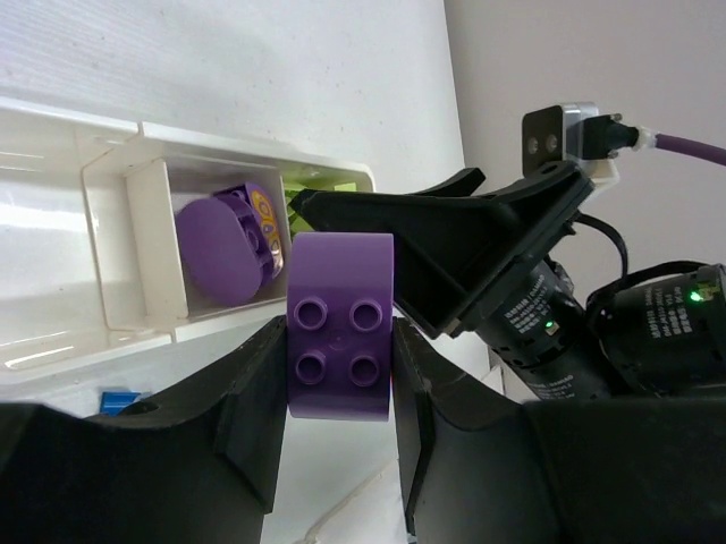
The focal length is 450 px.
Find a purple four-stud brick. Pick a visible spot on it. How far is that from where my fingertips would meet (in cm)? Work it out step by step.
Where the fingertips would meet: at (347, 326), depth: about 14.9 cm
Purple four-stud brick: at (342, 323), depth: about 13.3 cm
Forward = object depth - fingertip depth = 13.3 - 14.9 = -1.6 cm
Right of the fingertips: about -0.1 cm
Down from the fingertips: about -0.3 cm
Straight-line distance = sqrt(forward^2 + right^2 + down^2) = sqrt((-1.6)^2 + (-0.1)^2 + (-0.3)^2) = 1.6 cm
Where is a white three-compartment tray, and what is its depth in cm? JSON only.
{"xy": [111, 255], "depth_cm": 23.4}
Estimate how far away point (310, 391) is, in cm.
13.4
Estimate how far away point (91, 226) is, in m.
0.23
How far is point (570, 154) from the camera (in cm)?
24.2
